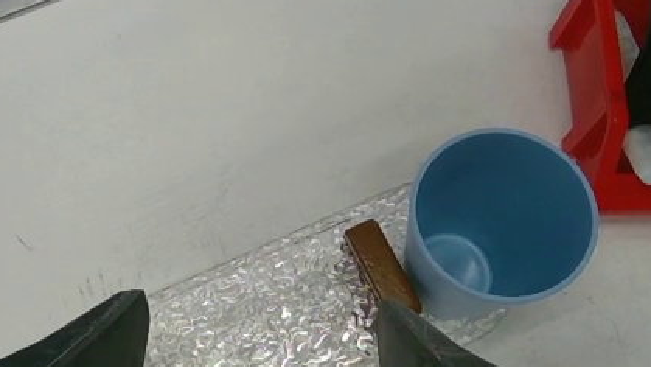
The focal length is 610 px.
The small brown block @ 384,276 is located 19.2 cm from the end effector's fingertips.
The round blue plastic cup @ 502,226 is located 26.4 cm from the end effector's fingertips.
